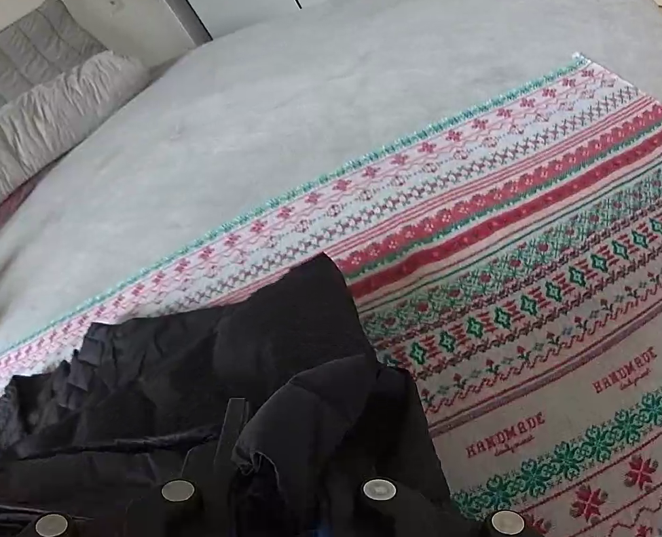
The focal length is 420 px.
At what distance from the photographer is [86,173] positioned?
841 millimetres

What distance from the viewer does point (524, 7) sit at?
51.8 cm

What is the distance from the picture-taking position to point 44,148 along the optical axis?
42.01 inches

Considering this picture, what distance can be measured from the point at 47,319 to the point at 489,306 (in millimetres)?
513

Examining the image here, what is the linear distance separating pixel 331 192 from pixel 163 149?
439 mm

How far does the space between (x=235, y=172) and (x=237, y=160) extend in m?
0.031

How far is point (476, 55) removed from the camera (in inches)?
17.86

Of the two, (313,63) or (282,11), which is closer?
(313,63)

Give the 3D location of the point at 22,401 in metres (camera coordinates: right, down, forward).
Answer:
(-0.309, 0.132, 0.325)

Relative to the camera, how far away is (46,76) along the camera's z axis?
4.604 feet

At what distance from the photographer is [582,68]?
0.344 m

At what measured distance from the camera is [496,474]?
165 mm

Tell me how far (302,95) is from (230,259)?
0.324 meters

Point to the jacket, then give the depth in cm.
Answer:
[210, 370], 25.0 cm

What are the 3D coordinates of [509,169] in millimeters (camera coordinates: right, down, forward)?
(139, -78, 299)

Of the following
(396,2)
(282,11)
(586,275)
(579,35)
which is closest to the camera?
(586,275)

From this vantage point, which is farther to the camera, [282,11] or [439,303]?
[282,11]

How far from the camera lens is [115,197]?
626mm
